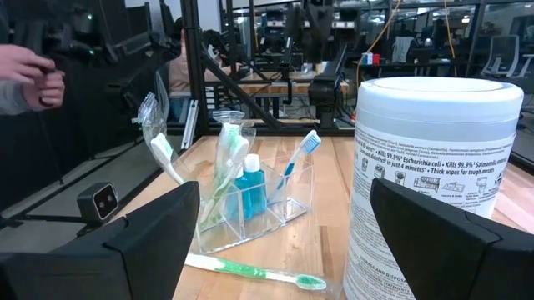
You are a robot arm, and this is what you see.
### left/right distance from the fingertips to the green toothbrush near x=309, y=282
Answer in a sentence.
It comes to 37 mm right.

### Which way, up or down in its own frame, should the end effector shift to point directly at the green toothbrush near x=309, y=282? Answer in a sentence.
Move the gripper down.

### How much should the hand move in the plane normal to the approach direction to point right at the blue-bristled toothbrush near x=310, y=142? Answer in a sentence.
Move 40 mm right and 47 mm down.

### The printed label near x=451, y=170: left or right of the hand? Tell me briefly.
Should be right.

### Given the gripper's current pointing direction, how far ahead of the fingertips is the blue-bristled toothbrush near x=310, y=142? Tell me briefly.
Close to 196 mm.

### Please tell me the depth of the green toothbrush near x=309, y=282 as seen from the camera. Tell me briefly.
Estimated at 294 mm.

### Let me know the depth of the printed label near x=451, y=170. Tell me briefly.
Around 173 mm.

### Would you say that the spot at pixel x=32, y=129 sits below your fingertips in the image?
No.

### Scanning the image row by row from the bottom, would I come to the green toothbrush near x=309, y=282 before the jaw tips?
Yes.

